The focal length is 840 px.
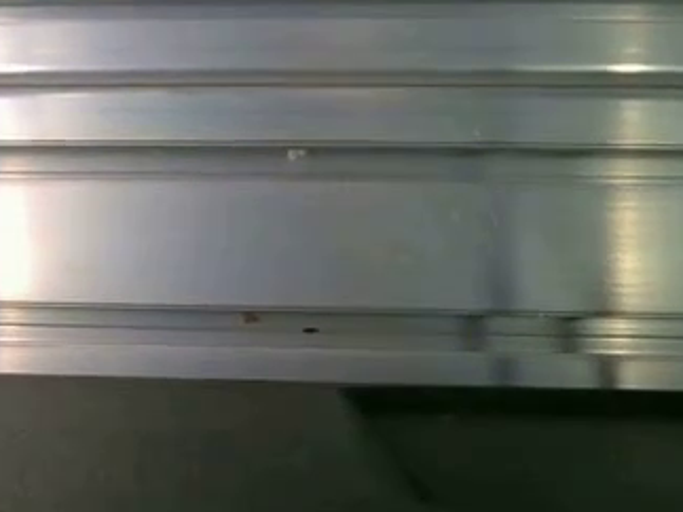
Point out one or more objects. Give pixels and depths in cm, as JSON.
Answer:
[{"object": "ribbed aluminium table", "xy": [269, 62], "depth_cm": 19.4}]

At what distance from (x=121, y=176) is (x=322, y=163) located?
48 millimetres

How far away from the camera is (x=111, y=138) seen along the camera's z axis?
0.639ft

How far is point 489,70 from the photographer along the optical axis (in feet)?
0.642

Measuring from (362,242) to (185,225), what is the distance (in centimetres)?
4.3

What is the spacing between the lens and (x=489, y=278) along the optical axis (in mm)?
203

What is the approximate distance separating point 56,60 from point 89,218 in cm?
3.7

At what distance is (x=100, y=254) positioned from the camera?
0.651 feet

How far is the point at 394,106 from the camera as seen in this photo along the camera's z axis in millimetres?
197

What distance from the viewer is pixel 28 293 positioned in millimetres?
198

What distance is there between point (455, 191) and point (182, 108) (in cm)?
6.7

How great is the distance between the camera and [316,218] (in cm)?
20.1

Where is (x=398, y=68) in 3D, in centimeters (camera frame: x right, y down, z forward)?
(1.3, -4.2, 19.5)

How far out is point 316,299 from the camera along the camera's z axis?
20.1 centimetres

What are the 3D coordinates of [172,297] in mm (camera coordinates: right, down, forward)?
(-41, 10, 199)
